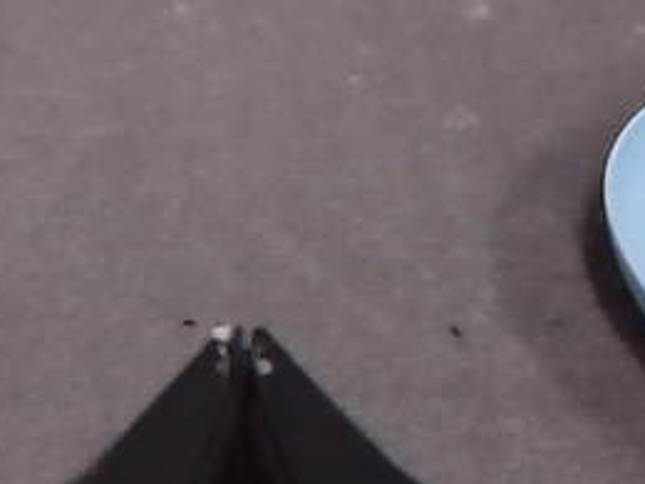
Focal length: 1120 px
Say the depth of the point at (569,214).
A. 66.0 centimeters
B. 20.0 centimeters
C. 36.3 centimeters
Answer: C.
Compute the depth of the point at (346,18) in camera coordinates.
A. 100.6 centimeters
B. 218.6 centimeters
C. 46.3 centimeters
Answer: C.
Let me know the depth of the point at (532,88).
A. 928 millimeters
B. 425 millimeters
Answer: B.
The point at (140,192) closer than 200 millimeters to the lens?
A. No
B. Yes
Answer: A.
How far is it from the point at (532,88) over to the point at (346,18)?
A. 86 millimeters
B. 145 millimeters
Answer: A.
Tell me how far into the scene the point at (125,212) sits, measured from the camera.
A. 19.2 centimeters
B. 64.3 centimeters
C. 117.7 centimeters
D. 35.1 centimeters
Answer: D.
